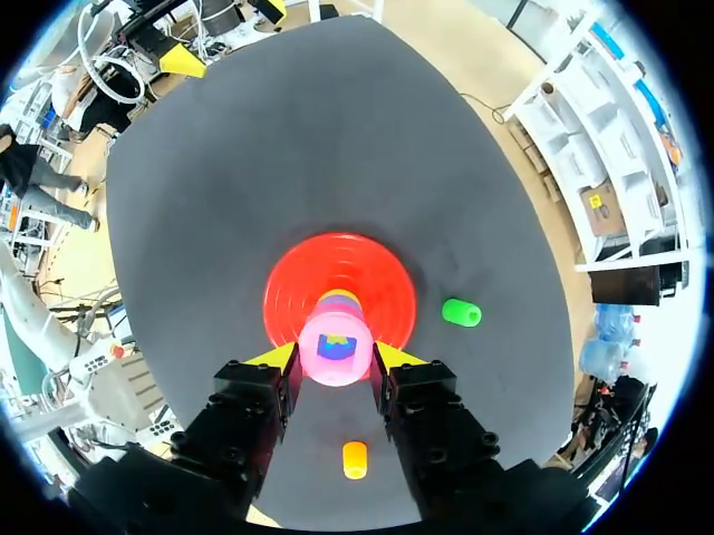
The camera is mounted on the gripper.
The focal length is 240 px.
Checking: how far is the point at (503, 113) from my camera right now? Answer: 1.053 m
Looking at this photo, would you say the point at (200, 339) is nearer to the camera than the point at (382, 369)? (Y/N) Answer: N
The point at (432, 212) is less than 0.7 m from camera, true? (Y/N) Answer: Y
At what distance from the camera does the point at (263, 166) appear? Answer: 0.280 m
Could you estimate how far the point at (204, 397) is from the camera? Answer: 0.256 m
What's the camera's distance to the point at (146, 275)? Answer: 0.270 m
